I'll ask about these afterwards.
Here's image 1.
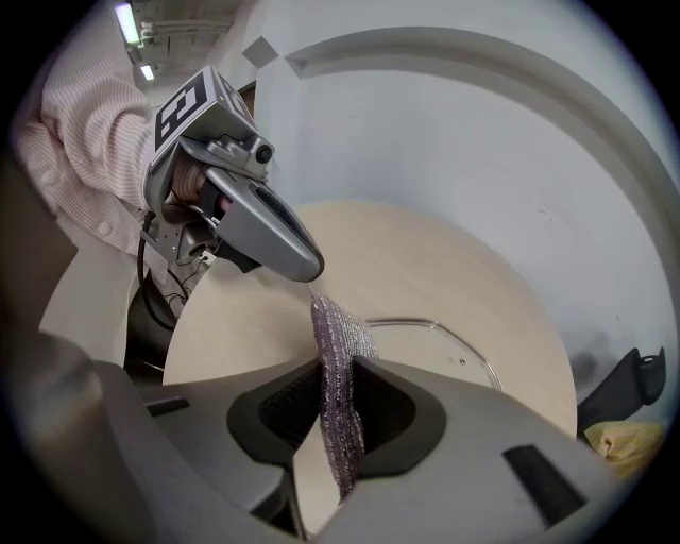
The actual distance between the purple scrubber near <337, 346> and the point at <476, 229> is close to 79 cm.
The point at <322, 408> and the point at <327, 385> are 2 cm apart.
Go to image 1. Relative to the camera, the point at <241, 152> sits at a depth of 10 cm.
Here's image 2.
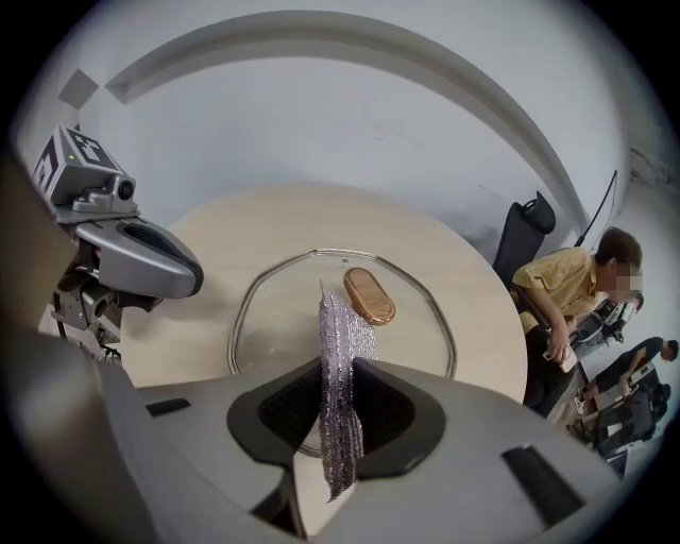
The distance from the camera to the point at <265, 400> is 5 cm.
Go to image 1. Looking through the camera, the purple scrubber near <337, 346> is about 10 cm away.
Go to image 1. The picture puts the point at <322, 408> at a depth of 9 cm.
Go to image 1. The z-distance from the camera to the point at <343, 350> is 10 cm.
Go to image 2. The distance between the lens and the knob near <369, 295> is 17 cm.
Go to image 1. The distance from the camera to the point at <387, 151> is 67 cm.
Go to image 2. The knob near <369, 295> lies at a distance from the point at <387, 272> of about 16 cm.
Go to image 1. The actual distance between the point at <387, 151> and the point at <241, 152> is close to 82 cm.
